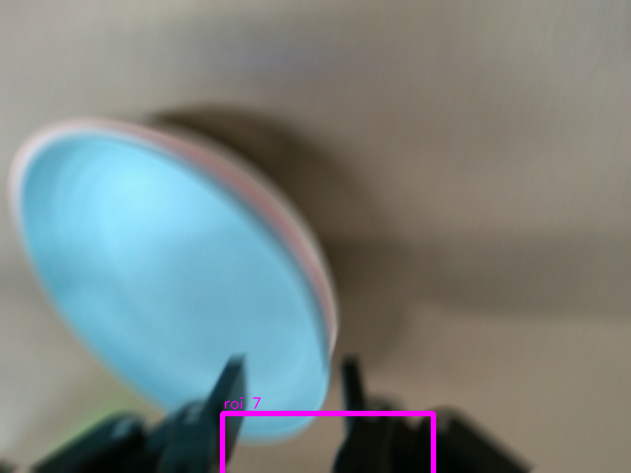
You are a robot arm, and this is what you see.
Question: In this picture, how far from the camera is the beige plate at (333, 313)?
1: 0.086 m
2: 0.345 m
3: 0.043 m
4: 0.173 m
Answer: 4

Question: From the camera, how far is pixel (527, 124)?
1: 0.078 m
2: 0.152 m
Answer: 2

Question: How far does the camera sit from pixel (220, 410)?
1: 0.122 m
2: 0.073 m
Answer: 1

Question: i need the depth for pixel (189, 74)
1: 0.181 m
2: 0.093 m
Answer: 1

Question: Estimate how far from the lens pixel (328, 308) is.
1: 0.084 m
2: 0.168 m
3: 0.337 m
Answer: 2

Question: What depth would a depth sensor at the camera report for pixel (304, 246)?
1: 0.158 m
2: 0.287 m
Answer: 1

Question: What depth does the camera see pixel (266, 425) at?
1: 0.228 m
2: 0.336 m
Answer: 1

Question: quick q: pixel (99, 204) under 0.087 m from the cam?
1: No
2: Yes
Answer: 1

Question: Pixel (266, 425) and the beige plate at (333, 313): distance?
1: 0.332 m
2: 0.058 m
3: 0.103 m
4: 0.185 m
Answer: 3

